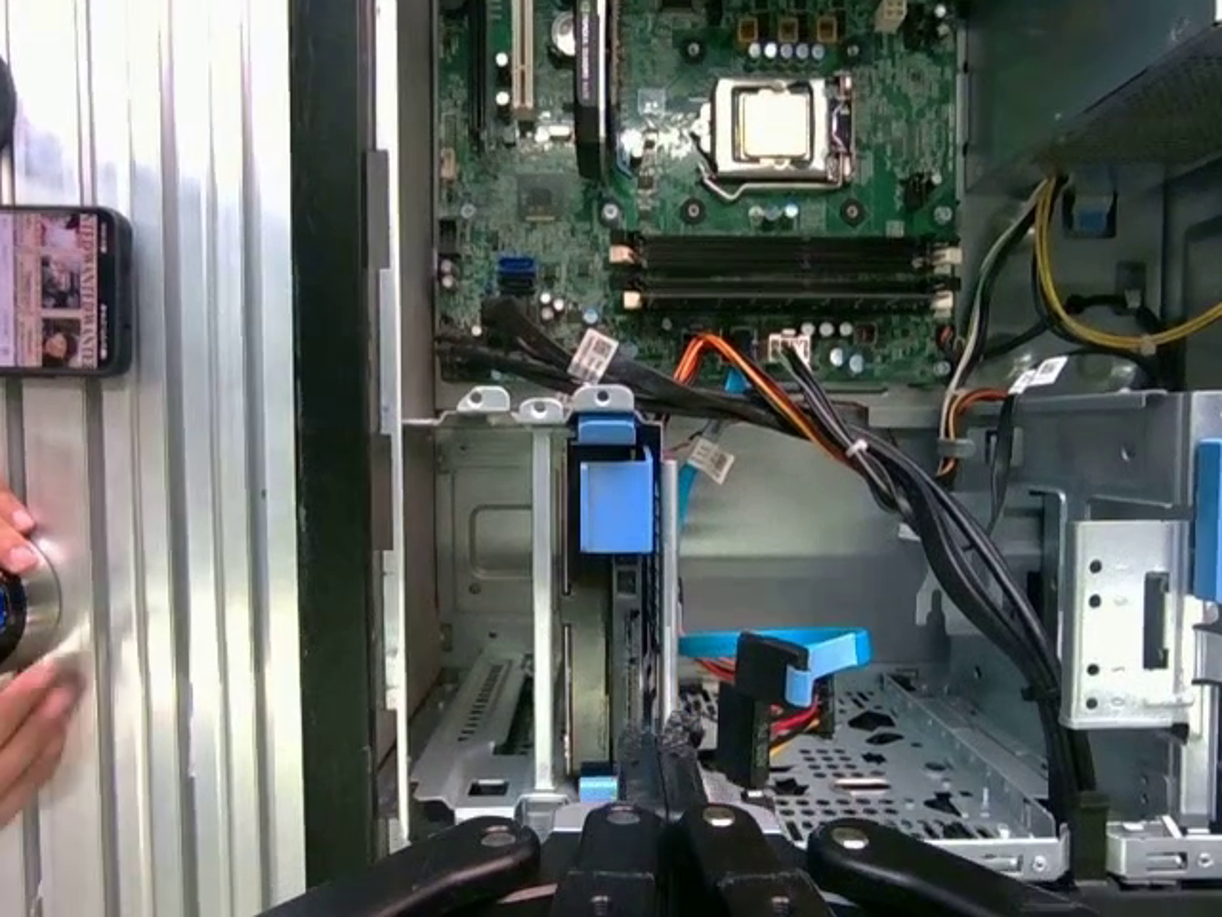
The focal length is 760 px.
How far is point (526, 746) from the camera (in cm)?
26.6
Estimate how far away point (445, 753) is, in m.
0.254
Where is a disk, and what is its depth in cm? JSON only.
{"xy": [615, 507], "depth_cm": 21.8}
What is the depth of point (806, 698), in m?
0.169
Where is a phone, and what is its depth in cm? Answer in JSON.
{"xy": [58, 287], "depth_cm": 35.4}
